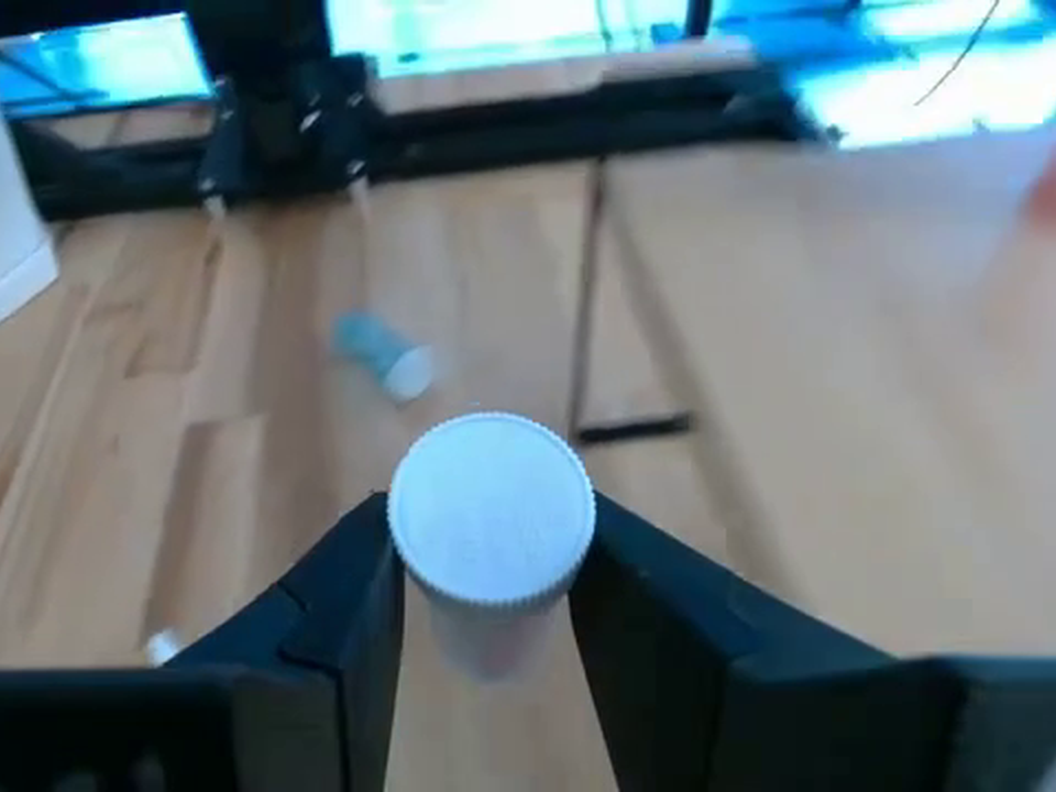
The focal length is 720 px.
Depth reading at the white cap at (x=489, y=487)? Answer in a sentence. Answer: From where the picture was taken, the white cap at (x=489, y=487) is about 88 millimetres away.
is the white cap at (x=489, y=487) thinner than 50 millimetres across Answer: yep
